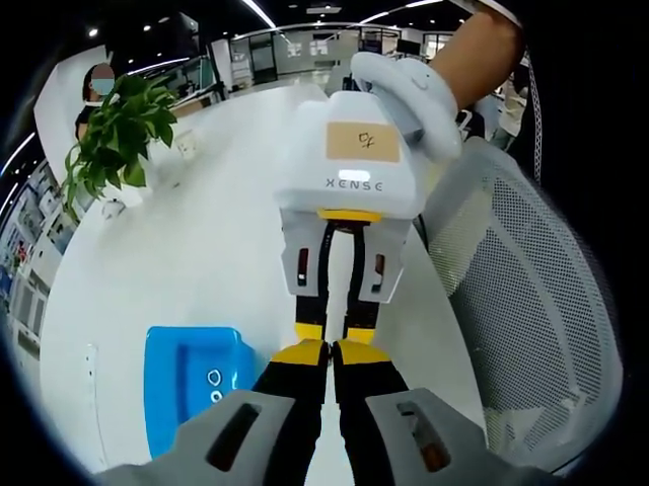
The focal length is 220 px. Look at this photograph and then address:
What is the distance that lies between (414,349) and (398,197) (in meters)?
0.19

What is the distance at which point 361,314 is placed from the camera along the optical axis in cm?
14.6

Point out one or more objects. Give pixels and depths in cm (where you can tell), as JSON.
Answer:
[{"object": "container", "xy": [173, 354], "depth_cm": 17.9}, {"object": "mesh chair", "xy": [517, 305]}]

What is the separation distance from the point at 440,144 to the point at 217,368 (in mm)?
268

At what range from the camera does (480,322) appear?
21.3cm

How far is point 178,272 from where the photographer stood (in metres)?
0.27

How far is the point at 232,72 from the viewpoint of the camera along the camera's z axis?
3.68m

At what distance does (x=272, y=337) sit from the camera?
209mm

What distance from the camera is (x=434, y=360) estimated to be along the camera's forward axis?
180 mm

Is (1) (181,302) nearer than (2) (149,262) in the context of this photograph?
Yes

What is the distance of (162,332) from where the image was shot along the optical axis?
163 millimetres

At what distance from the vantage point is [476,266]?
0.23 m

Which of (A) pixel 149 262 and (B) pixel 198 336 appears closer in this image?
(B) pixel 198 336

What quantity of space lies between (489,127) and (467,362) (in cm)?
239.3

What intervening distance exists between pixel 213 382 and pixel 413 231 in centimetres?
32.4

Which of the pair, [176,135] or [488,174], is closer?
[488,174]

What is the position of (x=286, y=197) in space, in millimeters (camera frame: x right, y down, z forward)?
(-16, -17, 78)

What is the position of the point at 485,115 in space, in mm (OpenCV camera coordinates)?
(1557, -1272, 1410)
